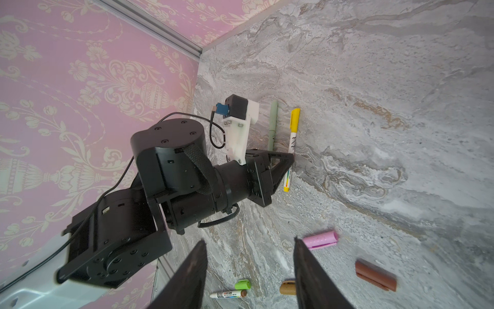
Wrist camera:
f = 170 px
* **claw alignment to the yellow cap located at <296, 113>:** Right by 8.9 centimeters / up by 0.3 centimeters.
* **the yellow cap located at <296, 113> forward separation from the gripper tips along the approach axis:** 24.6 centimeters.
